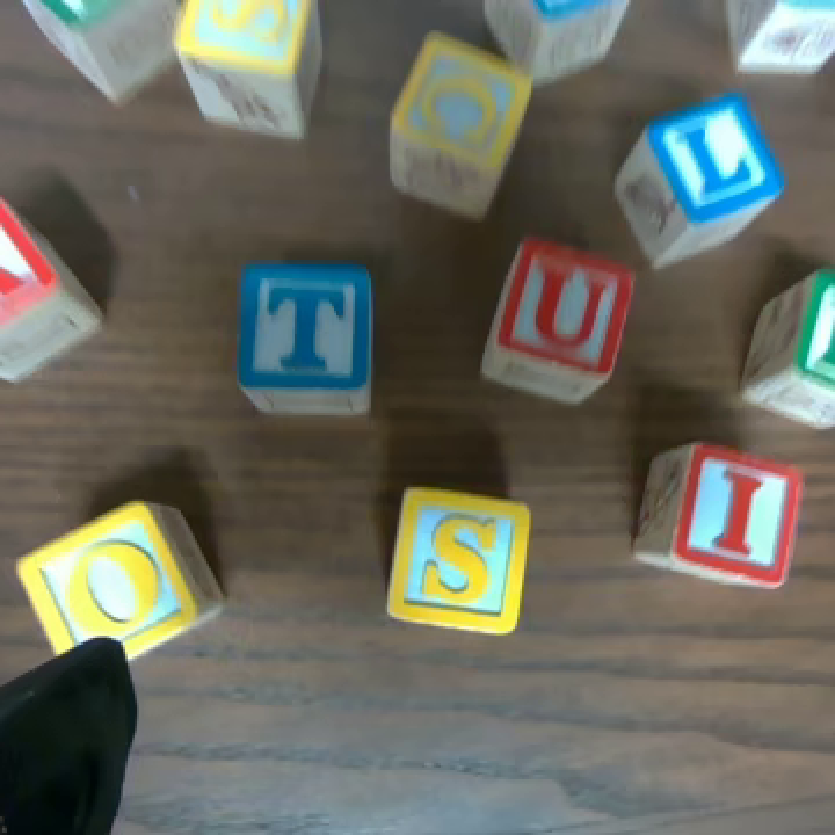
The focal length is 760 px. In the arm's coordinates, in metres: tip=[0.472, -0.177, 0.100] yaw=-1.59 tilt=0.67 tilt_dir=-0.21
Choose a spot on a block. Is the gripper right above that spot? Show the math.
Block: at (465, 532)
Where the gripper would land: (425, 635)
Gap right in the image ≈ 0.009 m
Gap up in the image ≈ 0.024 m
Image right, in the arm's axes = (cos(yaw), sin(yaw)) = (cos(-1.59), sin(-1.59)) = (-0.019, -1.000)
Image up, in the arm's axes = (-sin(yaw), cos(yaw)) = (1.000, -0.019)
Move = gap right × image right + gap up × image up = 0.009 × (-0.019, -1.000) + 0.024 × (1.000, -0.019) = (0.024, -0.009) m
Target = tip + move = (0.472, -0.177) + (0.024, -0.009) = (0.496, -0.186) m
Distance to move = √(0.024² + (-0.009)²) = 0.026 m
Lined up (within 0.02 m)? 0.026 ≥ 0.02, so no
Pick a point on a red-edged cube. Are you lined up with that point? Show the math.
Red-edged cube: at (722, 497)
Where the gripper would land: (425, 635)
Gap right in the image ≈ 0.071 m
Gap up in the image ≈ 0.033 m
Image right, in the arm's axes = (cos(yaw), sin(yaw)) = (cos(-1.59), sin(-1.59)) = (-0.019, -1.000)
Image up, in the arm's axes = (-sin(yaw), cos(yaw)) = (1.000, -0.019)
Move = gap right × image right + gap up × image up = 0.071 × (-0.019, -1.000) + 0.033 × (1.000, -0.019) = (0.032, -0.072) m
Target = tip + move = (0.472, -0.177) + (0.032, -0.072) = (0.504, -0.249) m
Distance to move = √(0.032² + (-0.072)²) = 0.079 m
Lined up (within 0.02 m)? 0.079 ≥ 0.02, so no
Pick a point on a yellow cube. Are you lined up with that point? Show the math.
Yellow cube: at (119, 581)
Where the gripper would land: (425, 635)
Gap right in the image ≈ -0.067 m
Gap up in the image ≈ 0.012 m
Image right, in the arm's axes = (cos(yaw), sin(yaw)) = (cos(-1.59), sin(-1.59)) = (-0.019, -1.000)
Image up, in the arm's axes = (-sin(yaw), cos(yaw)) = (1.000, -0.019)
Move = gap right × image right + gap up × image up = -0.067 × (-0.019, -1.000) + 0.012 × (1.000, -0.019) = (0.013, 0.067) m
Target = tip + move = (0.472, -0.177) + (0.013, 0.067) = (0.485, -0.110) m
Distance to move = √(0.013² + 0.067²) = 0.068 m
Lined up (within 0.02 m)? 0.068 ≥ 0.02, so no
